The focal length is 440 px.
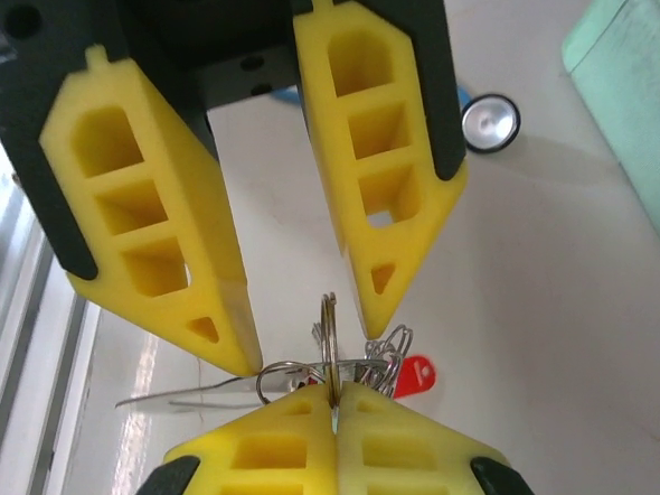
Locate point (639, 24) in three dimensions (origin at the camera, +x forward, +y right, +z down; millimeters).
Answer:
(299, 211, -153)

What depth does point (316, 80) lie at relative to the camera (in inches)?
3.01

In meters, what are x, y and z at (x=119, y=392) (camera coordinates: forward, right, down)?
(0.261, -0.127, 0.087)

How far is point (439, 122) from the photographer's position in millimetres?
80

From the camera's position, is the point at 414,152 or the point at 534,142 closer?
the point at 414,152

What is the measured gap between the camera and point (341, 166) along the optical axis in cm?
7.9

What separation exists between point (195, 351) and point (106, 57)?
0.178 feet

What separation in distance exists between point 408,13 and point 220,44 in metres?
0.049

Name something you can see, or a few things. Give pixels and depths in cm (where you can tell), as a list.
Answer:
- thin wire ring (329, 332)
- red tag (412, 376): 27.2 cm

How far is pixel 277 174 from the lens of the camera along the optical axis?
323 mm

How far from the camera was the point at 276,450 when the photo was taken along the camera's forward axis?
0.237ft

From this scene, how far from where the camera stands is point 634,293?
301mm

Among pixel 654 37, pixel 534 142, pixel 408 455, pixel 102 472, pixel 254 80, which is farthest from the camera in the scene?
pixel 534 142

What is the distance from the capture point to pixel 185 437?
25.3 centimetres

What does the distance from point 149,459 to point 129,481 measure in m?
0.015

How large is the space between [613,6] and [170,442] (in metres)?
0.419

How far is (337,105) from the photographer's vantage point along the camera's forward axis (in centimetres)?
7.7

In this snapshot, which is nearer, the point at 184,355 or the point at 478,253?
the point at 184,355
